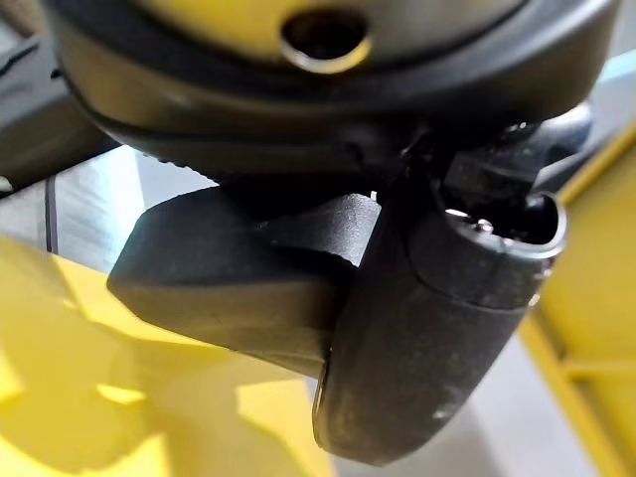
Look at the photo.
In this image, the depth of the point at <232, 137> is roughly 57 mm.
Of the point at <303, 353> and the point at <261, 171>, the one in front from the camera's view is the point at <261, 171>.
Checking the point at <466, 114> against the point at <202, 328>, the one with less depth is the point at <466, 114>.
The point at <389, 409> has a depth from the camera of 78 mm.
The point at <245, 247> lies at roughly 75 mm from the camera.
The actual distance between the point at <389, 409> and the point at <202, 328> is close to 55 mm.
